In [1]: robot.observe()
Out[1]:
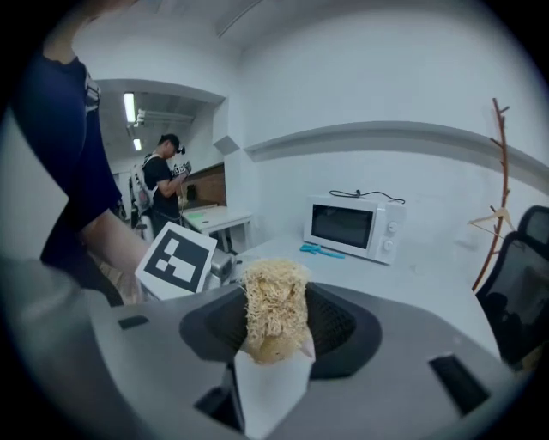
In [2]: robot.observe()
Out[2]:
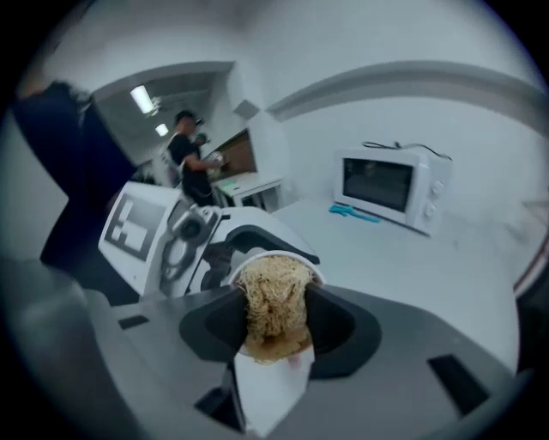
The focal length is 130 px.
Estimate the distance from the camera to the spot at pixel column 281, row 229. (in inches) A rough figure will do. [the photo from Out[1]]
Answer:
54
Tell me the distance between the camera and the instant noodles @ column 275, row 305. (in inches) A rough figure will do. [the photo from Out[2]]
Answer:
3
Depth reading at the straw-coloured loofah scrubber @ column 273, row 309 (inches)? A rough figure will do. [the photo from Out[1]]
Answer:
4
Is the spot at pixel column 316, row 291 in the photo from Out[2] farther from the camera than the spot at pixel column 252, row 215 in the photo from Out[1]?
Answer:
No.
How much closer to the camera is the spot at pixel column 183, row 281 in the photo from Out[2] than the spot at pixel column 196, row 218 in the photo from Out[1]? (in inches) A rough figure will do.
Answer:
44
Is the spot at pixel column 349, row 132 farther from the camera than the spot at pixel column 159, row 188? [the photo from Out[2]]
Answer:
Yes.
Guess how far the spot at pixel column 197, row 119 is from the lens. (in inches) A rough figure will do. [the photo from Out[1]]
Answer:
84
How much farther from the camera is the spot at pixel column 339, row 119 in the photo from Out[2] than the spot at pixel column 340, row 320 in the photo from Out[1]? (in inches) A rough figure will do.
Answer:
27
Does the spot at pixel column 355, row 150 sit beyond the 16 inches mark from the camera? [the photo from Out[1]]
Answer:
Yes.
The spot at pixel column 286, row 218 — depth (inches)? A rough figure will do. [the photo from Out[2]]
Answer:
21
